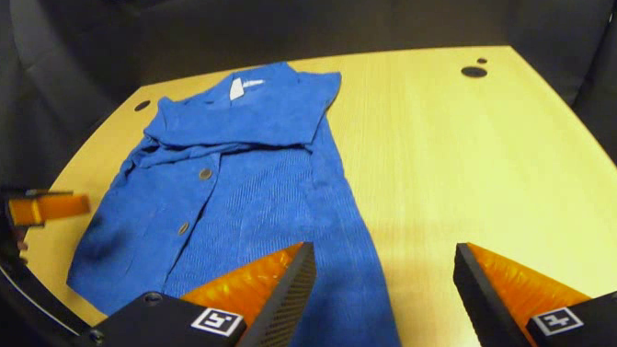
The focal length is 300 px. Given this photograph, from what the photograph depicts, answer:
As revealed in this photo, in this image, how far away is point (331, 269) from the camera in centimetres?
30.4

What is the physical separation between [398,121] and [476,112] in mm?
140

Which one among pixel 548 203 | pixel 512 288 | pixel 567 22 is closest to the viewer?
pixel 512 288

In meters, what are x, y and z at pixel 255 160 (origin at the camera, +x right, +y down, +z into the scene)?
(-0.084, -0.021, 0.459)

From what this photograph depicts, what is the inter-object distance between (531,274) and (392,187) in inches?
11.07

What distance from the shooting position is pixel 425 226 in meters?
0.318

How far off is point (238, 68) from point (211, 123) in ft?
0.991

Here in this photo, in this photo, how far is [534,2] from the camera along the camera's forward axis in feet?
1.383

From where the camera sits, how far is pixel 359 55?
667 millimetres

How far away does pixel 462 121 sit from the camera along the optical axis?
0.424 m

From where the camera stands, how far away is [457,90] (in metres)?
0.482

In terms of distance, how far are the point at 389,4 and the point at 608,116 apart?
72.2 centimetres

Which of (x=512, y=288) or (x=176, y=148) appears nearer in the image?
(x=512, y=288)

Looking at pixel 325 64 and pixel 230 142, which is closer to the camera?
pixel 230 142

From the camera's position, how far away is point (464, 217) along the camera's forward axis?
309 millimetres

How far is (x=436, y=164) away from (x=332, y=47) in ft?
1.525

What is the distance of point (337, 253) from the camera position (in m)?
0.317

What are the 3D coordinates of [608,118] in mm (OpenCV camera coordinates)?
(828, -138, 490)

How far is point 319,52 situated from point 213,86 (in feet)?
0.977

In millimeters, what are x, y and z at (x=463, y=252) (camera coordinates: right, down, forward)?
(73, 48, 127)

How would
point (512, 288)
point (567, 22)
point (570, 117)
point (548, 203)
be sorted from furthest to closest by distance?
point (567, 22), point (570, 117), point (548, 203), point (512, 288)

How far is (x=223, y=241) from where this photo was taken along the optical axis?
1.183 ft

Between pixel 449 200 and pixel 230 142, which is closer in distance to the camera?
pixel 449 200
